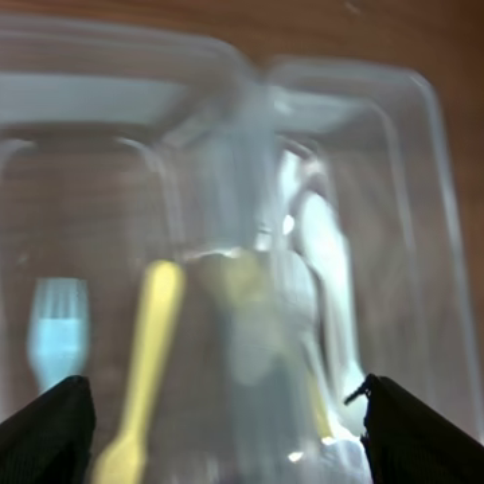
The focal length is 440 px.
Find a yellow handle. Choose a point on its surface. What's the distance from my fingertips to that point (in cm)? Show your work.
Where the fingertips would meet: at (227, 397), depth ≈ 9.5 cm
Yellow handle: at (164, 274), depth ≈ 27.3 cm
Forward = object depth - fingertip depth = 27.3 - 9.5 = 17.8 cm
Right of the fingertips ≈ -4.1 cm
Down from the fingertips ≈ -1.4 cm
Distance = sqrt(forward^2 + right^2 + down^2) = sqrt(17.8^2 + (-4.1)^2 + (-1.4)^2) = 18.3 cm
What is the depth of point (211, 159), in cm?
30.3
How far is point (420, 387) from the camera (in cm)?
38.6
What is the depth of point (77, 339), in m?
0.253
